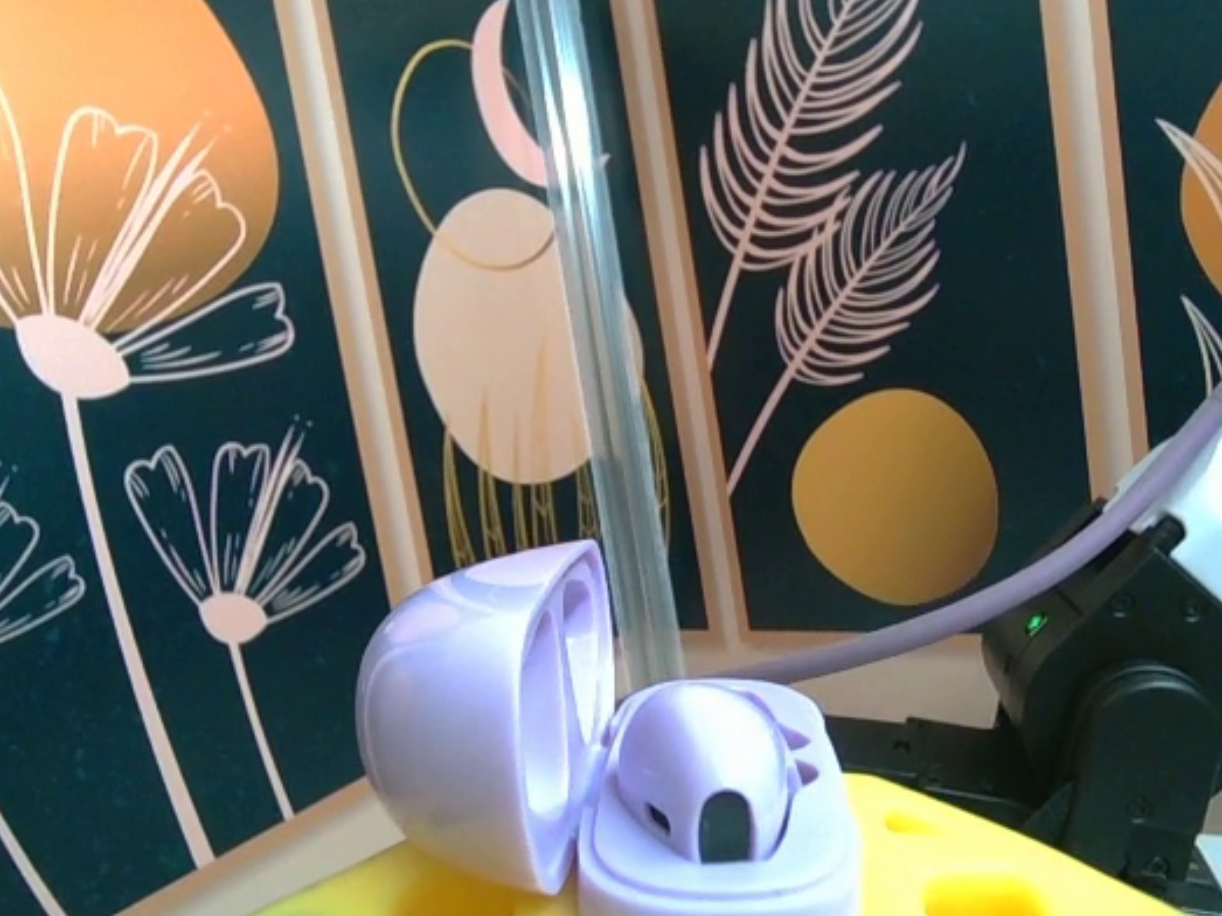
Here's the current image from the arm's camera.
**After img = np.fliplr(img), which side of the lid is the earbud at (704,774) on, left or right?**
left

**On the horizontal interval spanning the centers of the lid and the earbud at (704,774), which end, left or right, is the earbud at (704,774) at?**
right

